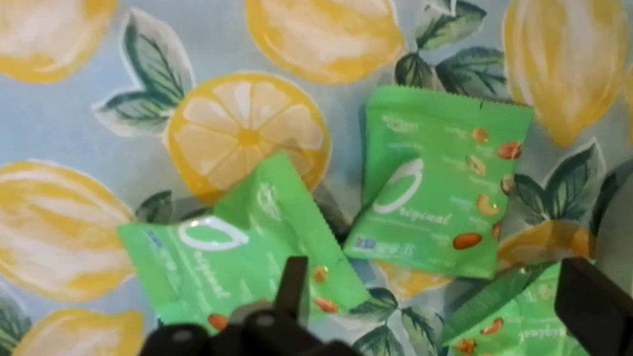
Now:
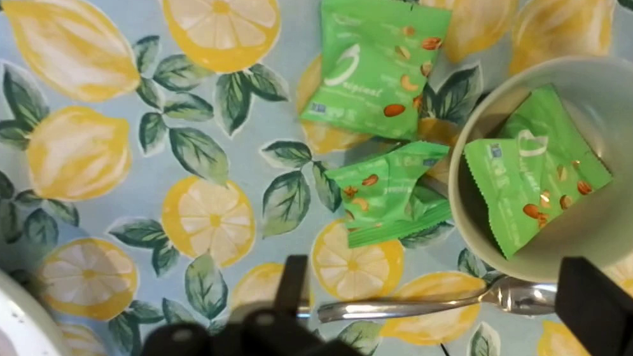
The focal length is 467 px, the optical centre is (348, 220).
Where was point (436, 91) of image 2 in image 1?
[543, 185]
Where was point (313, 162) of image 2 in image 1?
[401, 310]
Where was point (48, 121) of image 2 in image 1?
[30, 336]
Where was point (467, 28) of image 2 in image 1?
[571, 101]
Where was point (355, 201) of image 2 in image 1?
out of view
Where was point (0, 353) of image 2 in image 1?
out of view
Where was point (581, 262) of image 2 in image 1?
on the gripper
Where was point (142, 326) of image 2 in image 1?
out of view
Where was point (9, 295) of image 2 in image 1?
out of view
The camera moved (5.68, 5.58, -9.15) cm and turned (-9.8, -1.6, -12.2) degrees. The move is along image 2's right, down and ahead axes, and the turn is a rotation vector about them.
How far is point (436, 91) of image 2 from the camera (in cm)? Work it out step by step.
Same point in image 1: (543, 185)
Lens distortion: small
Without the rotation = (543, 185) rotated by (9.8, 1.6, 12.2) degrees = (574, 148)
Parallax in x = 574 - 436 = 138 px
Pixels from centre = 574 - 348 = 226 px
Depth = (focal length * move right - pixels from centre * move ahead) / parallax = (467 * 5.68 - 226 * (-9.15)) / 138 = (2652.56 - (-2067.9)) / 138 = 4720.46 / 138 = 34.2 cm
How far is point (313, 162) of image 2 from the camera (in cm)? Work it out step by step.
Same point in image 1: (401, 310)
Lens distortion: small
Without the rotation = (401, 310) rotated by (9.8, 1.6, 12.2) degrees = (401, 240)
Parallax in x = 401 - 313 = 88 px
Pixels from centre = 401 - 348 = 53 px
Depth = (focal length * move right - pixels from centre * move ahead) / parallax = (467 * 5.68 - 53 * (-9.15)) / 88 = (2652.56 - (-484.95)) / 88 = 3137.51 / 88 = 35.7 cm
